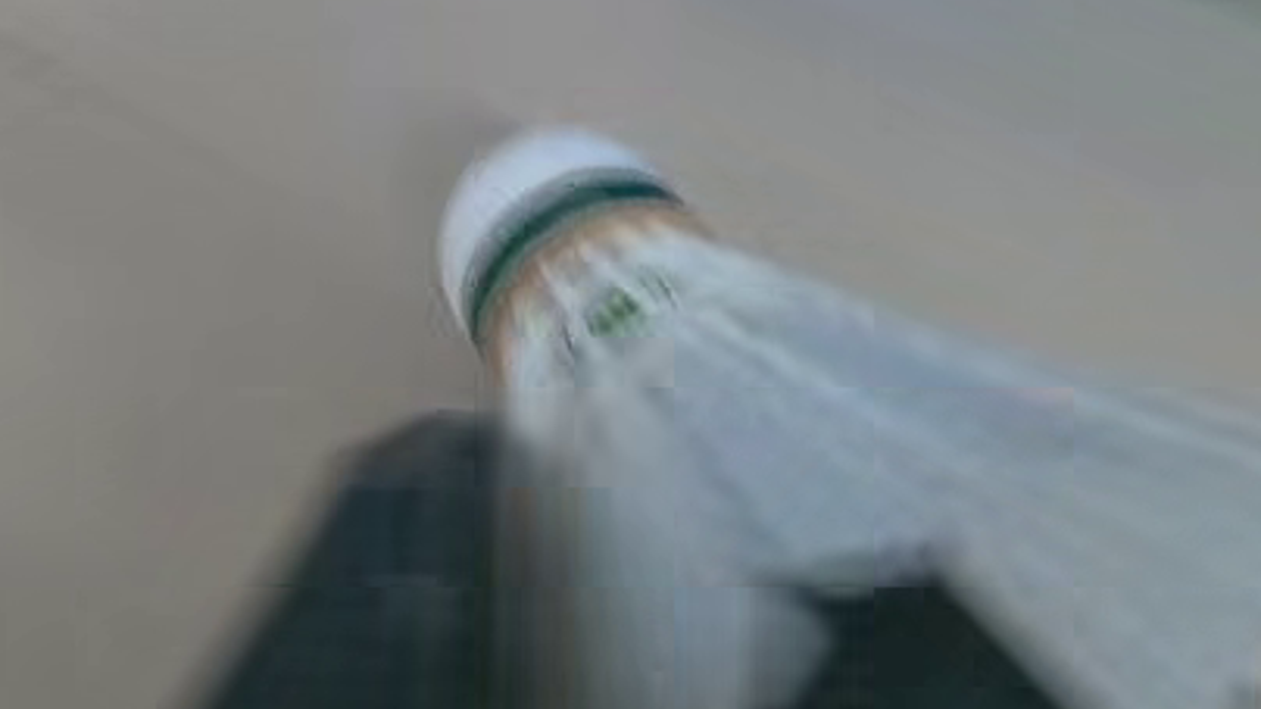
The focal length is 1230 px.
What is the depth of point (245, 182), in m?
0.130
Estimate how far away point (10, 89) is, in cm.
13.3
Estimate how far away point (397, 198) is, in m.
0.133
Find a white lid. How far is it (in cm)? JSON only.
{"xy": [532, 167], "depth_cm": 12.3}
